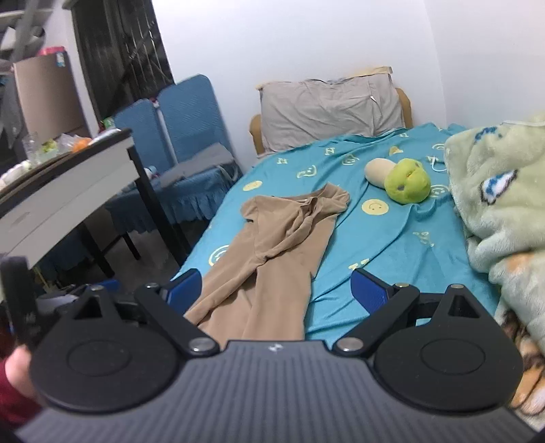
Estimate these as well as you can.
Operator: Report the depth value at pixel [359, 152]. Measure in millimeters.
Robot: About 892 millimeters.
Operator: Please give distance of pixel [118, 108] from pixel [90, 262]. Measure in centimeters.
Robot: About 118.9 centimeters.
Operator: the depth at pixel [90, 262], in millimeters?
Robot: About 1506 millimeters.
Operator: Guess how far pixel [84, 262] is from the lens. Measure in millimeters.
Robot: About 1443 millimeters.
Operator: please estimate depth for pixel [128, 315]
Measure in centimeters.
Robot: About 7.6 centimeters.
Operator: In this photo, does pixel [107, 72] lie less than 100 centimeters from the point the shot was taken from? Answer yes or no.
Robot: No.
